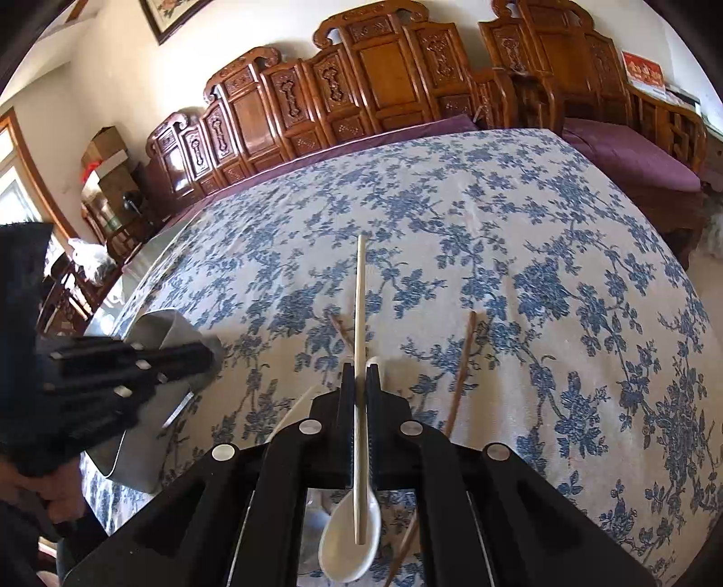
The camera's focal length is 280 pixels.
### Work out which of pixel column 306, row 83 and pixel column 542, row 142 is closer to the camera.
pixel column 542, row 142

### is the camera less than 0.3 m away from pixel column 302, row 177
Yes or no?
no

### Which is further off, pixel column 271, row 391 or pixel column 248, row 90?
pixel column 248, row 90

### Could you work out the distance between pixel column 248, row 90 and pixel column 195, row 153? Round it.
0.55 m

### Which is farther out, pixel column 195, row 153 or pixel column 204, row 298?
pixel column 195, row 153

### What's the spatial distance between pixel column 204, row 298 and pixel column 302, row 177? Round it.
0.35 m

### Could you tell me how far apart pixel column 542, row 142 and pixel column 271, row 391 really are? Round it.
0.58 m

